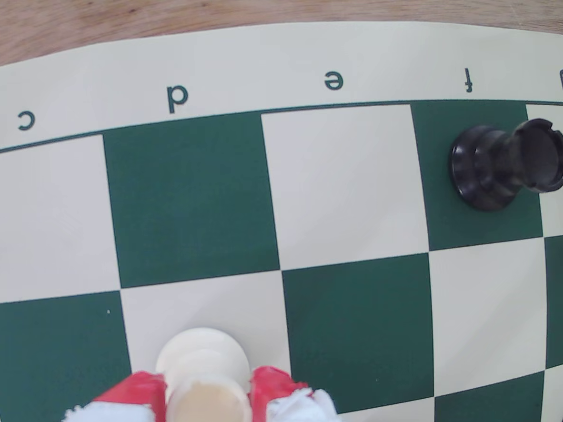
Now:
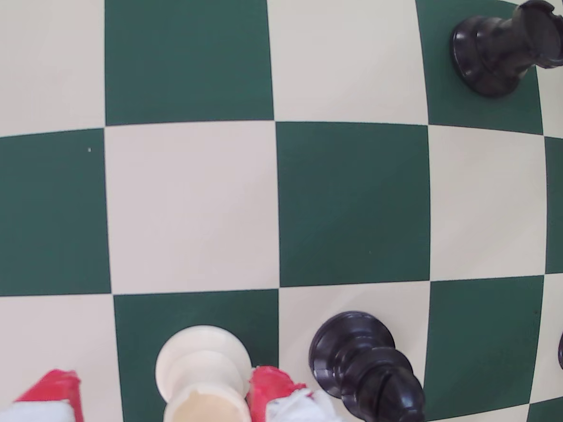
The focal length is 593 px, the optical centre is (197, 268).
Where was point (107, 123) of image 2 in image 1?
[123, 285]
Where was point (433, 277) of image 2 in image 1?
[437, 393]
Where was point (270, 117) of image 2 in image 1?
[277, 267]
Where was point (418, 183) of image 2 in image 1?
[420, 309]
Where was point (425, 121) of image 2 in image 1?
[425, 248]
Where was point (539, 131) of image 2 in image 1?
[539, 233]
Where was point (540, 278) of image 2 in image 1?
[541, 374]
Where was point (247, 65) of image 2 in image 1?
[251, 217]
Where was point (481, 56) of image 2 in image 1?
[478, 175]
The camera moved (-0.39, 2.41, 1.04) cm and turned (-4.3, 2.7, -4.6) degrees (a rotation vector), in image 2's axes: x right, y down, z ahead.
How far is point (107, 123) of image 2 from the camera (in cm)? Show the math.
Same point in image 1: (123, 285)
Lens distortion: too large to triangulate
Depth by eye: about 12.6 cm
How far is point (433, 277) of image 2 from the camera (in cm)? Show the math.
Same point in image 1: (437, 393)
Lens distortion: too large to triangulate
Depth by eye: about 13.2 cm
